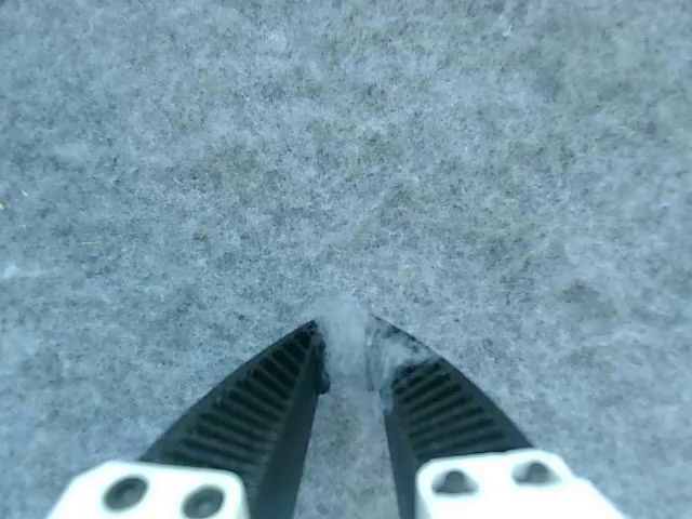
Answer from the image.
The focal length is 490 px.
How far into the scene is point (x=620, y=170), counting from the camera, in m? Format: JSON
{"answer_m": 0.130}

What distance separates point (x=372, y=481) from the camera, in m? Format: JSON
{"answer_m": 0.127}

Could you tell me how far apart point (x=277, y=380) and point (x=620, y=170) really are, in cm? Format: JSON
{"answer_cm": 10.3}

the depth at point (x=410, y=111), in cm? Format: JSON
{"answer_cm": 13.5}

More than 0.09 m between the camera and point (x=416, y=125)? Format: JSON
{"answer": true}

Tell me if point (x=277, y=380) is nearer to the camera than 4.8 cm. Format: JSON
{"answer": false}

